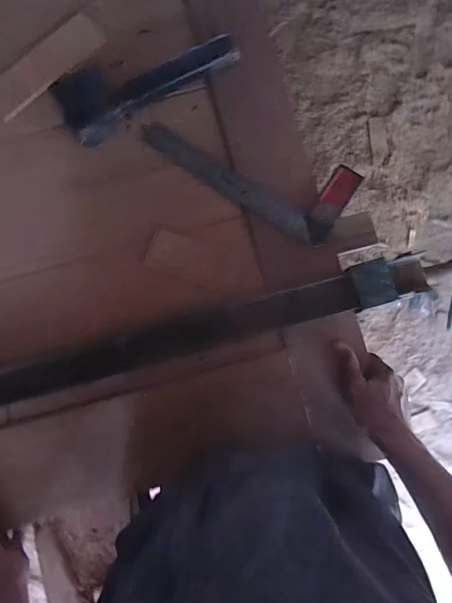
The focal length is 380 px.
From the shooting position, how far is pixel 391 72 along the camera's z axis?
132.4cm

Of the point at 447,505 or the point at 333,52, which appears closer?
the point at 447,505

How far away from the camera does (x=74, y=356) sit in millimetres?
540

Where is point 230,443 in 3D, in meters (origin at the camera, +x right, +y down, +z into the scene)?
(0.006, 0.189, 0.507)

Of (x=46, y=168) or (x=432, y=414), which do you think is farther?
(x=432, y=414)

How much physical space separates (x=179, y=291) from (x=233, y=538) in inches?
12.41

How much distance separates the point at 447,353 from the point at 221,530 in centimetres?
121.9

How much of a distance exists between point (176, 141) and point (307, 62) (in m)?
1.030

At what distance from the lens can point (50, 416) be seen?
51.8 cm

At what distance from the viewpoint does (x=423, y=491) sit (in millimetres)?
425

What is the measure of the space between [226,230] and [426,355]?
1.042 metres

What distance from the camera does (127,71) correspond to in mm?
529

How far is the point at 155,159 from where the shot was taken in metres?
0.536

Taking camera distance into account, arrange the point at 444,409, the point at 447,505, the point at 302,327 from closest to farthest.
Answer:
the point at 447,505 → the point at 302,327 → the point at 444,409

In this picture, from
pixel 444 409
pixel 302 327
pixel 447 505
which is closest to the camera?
pixel 447 505

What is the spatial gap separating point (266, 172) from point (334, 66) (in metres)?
1.043

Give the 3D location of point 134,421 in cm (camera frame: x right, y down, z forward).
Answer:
(-12.6, 16.4, 52.3)

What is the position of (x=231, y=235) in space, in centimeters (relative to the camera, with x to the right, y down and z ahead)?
(0.8, -9.2, 53.1)

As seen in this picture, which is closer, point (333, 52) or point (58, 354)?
point (58, 354)

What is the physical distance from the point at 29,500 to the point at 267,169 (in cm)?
54.6

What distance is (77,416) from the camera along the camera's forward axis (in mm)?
521

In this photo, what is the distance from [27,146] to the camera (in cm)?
54.7

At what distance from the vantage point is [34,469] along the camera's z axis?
0.503 metres
